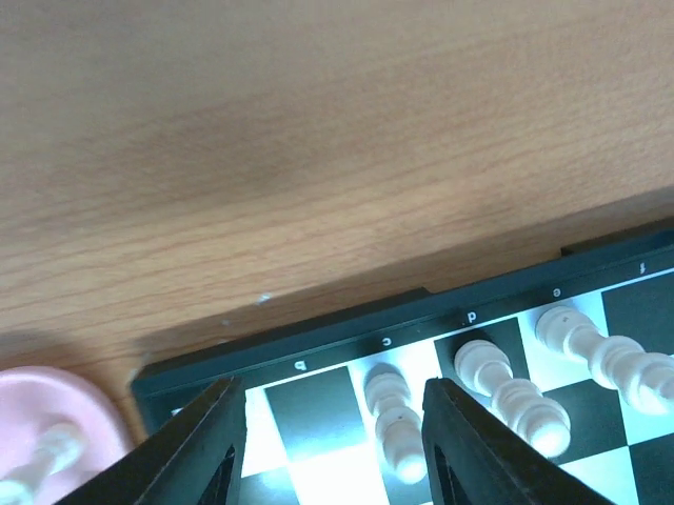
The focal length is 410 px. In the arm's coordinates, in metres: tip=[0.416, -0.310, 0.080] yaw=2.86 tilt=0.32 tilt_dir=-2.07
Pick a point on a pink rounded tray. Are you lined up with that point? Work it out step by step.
Pink rounded tray: at (40, 397)
Where the gripper would land: (326, 335)
Offset right in the image ≈ -0.110 m
Offset up in the image ≈ -0.028 m
Image right, in the arm's axes = (cos(yaw), sin(yaw)) = (cos(2.86), sin(2.86)) = (-0.961, 0.278)
Image up, in the arm's axes = (-sin(yaw), cos(yaw)) = (-0.278, -0.961)
Move = offset right * image right + offset up * image up = -0.110 * (-0.961, 0.278) + (-0.028) * (-0.278, -0.961) = (0.113, -0.004) m
Target = tip + move = (0.416, -0.310) + (0.113, -0.004) = (0.529, -0.314) m
Distance to move = sqrt(0.113^2 + (-0.004)^2) = 0.113 m
Lined up (within 0.02 m)? 0.113 >= 0.02, so no
